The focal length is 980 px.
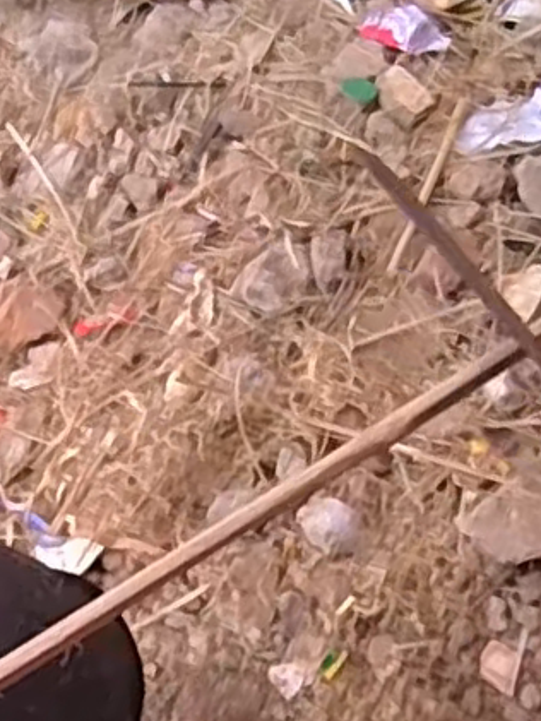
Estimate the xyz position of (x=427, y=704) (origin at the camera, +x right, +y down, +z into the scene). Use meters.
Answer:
(0.123, 0.269, 0.779)

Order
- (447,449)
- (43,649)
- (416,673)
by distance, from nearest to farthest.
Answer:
(43,649) < (416,673) < (447,449)

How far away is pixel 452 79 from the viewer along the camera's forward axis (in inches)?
44.03

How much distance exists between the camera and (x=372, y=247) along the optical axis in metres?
1.005

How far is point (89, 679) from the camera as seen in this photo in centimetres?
45.3

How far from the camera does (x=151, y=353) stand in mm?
983

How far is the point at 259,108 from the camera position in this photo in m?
1.146

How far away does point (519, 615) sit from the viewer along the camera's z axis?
0.804 metres

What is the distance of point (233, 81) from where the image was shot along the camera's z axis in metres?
1.175

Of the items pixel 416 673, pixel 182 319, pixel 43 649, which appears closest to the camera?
pixel 43 649

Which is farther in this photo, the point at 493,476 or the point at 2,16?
the point at 2,16

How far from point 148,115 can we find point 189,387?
1.295ft

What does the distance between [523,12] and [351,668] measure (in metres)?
0.802

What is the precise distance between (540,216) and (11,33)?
29.63 inches

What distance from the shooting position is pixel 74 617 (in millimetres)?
415

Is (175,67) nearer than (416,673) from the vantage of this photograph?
No

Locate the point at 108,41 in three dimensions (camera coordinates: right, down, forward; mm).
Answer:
(-210, -413, 1252)

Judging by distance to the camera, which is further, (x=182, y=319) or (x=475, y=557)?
(x=182, y=319)

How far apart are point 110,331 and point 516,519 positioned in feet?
1.464

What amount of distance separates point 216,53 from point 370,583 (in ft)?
2.335

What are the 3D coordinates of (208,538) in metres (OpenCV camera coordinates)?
(-0.027, 0.076, 0.428)

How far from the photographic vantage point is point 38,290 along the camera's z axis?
1017mm

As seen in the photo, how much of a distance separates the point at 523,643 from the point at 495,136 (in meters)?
0.544
